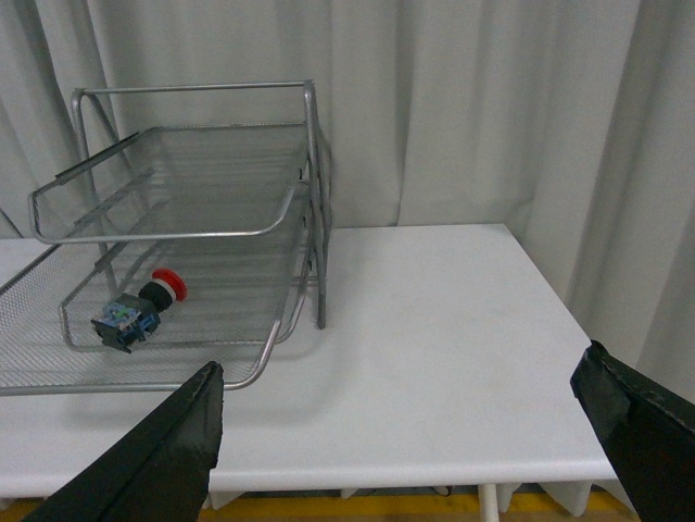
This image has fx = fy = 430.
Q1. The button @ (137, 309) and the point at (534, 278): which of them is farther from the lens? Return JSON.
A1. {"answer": "point at (534, 278)"}

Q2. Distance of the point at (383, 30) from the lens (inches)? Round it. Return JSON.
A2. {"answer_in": 23}

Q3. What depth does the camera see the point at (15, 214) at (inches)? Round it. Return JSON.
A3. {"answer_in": 29}

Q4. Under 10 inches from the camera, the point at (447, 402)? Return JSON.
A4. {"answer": false}

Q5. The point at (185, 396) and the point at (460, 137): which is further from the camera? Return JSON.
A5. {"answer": "point at (460, 137)"}

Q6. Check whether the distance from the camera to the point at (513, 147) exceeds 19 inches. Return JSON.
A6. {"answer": true}

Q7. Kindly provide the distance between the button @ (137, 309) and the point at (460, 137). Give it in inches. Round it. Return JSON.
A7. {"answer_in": 21}

